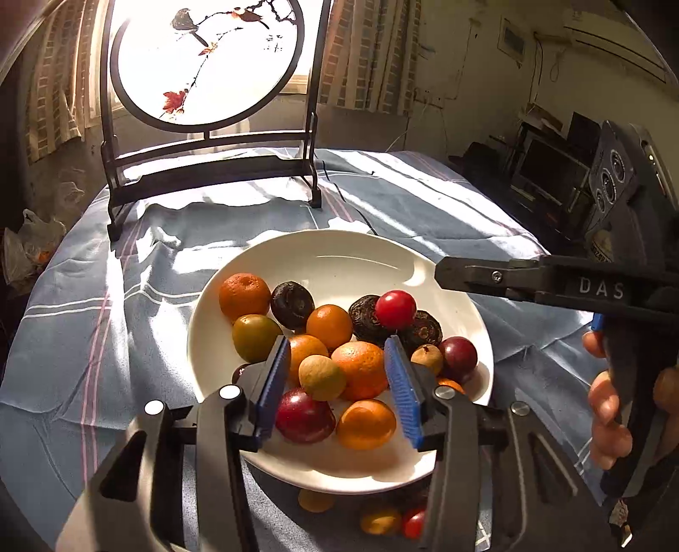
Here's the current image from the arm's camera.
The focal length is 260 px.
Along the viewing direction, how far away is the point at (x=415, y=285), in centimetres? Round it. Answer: Around 28 cm.
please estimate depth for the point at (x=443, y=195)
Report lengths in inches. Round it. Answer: Around 21 in.
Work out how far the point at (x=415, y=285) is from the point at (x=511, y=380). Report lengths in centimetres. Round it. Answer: Around 15 cm.
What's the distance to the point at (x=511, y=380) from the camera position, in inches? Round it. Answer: Around 8 in.
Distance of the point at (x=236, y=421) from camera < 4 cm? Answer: No.
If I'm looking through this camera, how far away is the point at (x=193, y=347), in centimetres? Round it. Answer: Around 17 cm.
